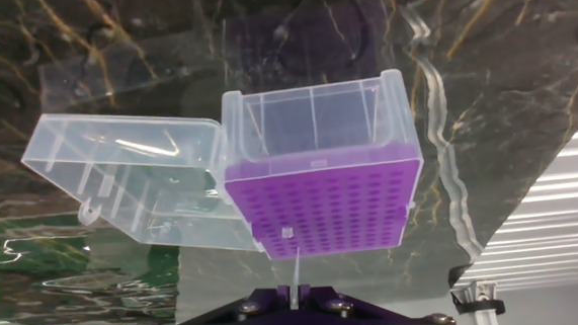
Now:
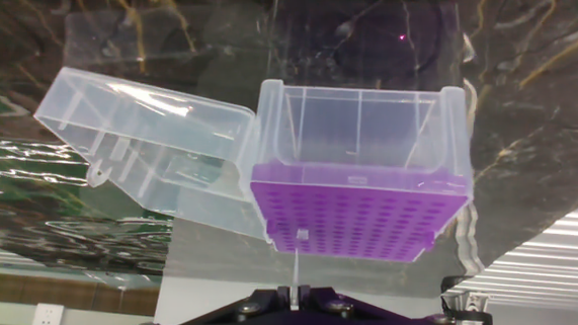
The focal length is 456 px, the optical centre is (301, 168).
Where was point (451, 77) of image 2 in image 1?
[386, 60]
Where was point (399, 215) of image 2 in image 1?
[367, 192]
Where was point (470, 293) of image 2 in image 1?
[477, 282]
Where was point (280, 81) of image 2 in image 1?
[238, 92]
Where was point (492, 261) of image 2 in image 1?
[486, 243]
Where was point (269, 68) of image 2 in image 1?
[226, 81]
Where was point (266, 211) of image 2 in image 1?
[247, 212]
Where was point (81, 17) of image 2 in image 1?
[51, 65]
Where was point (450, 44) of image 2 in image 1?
[373, 29]
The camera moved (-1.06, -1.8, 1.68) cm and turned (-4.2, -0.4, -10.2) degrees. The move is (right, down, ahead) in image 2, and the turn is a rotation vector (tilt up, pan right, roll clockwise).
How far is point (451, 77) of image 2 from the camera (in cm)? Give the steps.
In image 1: (386, 60)
Lens distortion: small
Without the rotation = (386, 60) rotated by (4.2, 0.4, 10.2) degrees = (412, 42)
Shift in x = 412 − 451 = -39 px
Pixels from centre = 412 − 301 = 111 px
Depth = (focal length × move right − pixels from centre × move ahead) / shift = (456 × (-1.06) − 111 × 1.68) / (-39) = (-483.36 − 186.48) / (-39) = -669.84 / (-39) = 17.2 cm
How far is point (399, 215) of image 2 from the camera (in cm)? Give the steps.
In image 1: (367, 192)
Lens distortion: small
Without the rotation = (367, 192) rotated by (4.2, 0.4, 10.2) degrees = (368, 170)
Shift in y = 170 − 215 = -45 px
Pixels from centre = 170 − 168 = 2 px
Depth = (focal length × move down − pixels from centre × move ahead) / shift = (456 × (-1.8) − 2 × 1.68) / (-45) = (-820.8 − 3.36) / (-45) = -824.16 / (-45) = 18.3 cm
